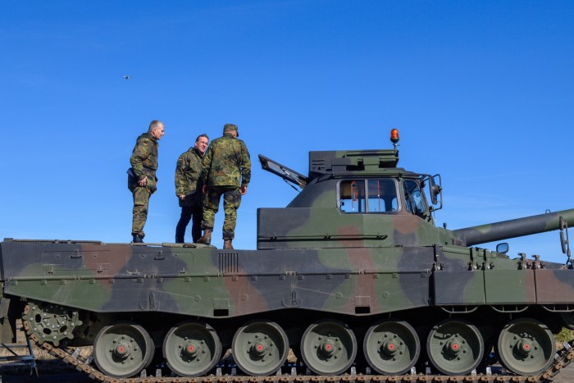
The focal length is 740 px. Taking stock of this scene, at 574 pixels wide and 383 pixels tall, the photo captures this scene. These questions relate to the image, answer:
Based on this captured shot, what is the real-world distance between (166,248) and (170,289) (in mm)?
767

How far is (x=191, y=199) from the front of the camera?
15.5 m

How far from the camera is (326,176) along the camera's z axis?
47.4 ft

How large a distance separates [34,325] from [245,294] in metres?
3.82

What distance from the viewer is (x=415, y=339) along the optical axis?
13.3 m

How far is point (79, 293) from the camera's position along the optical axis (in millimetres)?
13273

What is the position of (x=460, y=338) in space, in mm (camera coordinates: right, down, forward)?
(3132, 2651, 13438)

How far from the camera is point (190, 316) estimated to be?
13.7 metres

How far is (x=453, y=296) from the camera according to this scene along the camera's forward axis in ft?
42.8

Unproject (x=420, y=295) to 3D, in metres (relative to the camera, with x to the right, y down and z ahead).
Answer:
(2.36, 1.84, 13.16)

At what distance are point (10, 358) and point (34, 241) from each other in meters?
2.89

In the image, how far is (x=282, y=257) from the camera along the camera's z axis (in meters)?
13.5

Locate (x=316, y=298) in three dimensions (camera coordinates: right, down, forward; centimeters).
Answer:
(53, 189, 1320)

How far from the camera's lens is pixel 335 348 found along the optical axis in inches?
529

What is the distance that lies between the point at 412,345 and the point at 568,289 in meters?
2.92

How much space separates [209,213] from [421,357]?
4949mm

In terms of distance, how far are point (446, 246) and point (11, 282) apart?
25.7ft

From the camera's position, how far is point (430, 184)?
1487cm
